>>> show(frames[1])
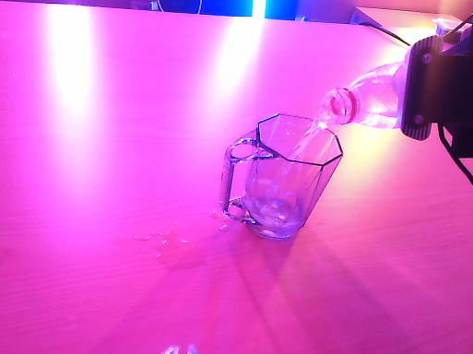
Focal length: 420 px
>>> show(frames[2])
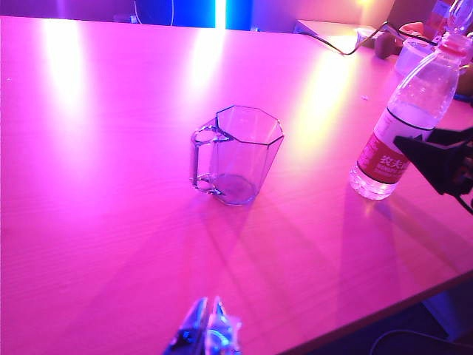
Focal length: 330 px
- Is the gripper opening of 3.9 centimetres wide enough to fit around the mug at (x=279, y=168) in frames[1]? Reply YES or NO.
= NO
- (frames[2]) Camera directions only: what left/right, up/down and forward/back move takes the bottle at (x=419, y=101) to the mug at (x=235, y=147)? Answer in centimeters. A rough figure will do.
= left: 22, then down: 6, then back: 5
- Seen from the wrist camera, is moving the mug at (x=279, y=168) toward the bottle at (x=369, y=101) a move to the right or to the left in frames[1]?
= right
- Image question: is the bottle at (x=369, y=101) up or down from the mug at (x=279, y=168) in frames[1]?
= up
